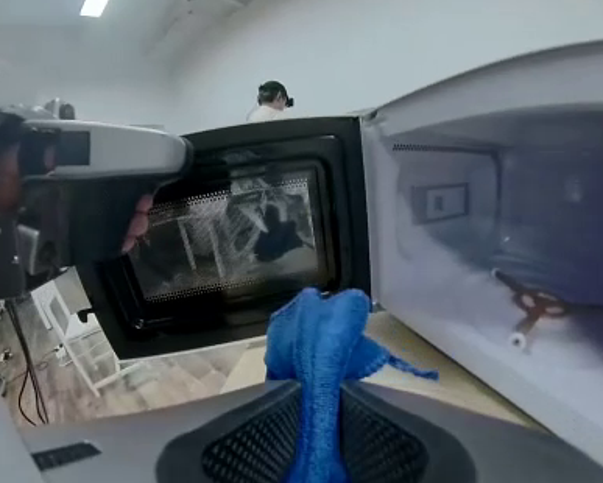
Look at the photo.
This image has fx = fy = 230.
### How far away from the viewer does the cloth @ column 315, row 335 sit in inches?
4.2 inches

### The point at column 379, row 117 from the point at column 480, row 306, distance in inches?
9.3 inches

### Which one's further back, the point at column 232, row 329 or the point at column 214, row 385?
the point at column 214, row 385

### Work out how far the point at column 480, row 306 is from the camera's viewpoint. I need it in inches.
8.7 inches

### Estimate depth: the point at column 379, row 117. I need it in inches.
8.8 inches

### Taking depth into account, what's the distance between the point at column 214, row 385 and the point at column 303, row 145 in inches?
55.0 inches

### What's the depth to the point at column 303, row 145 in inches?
9.2 inches

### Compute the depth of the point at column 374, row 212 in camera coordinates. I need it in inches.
10.1 inches

